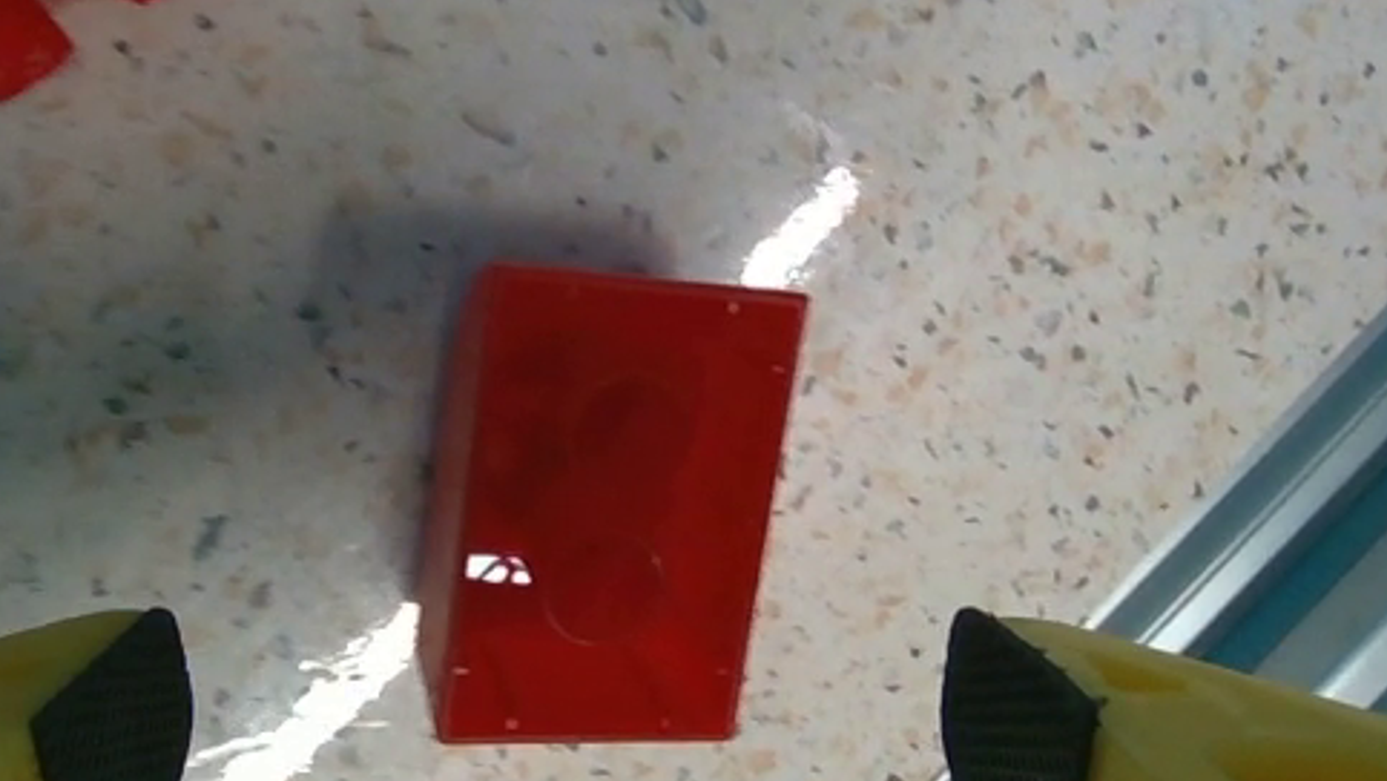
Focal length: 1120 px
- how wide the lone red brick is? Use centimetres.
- 3.6 centimetres
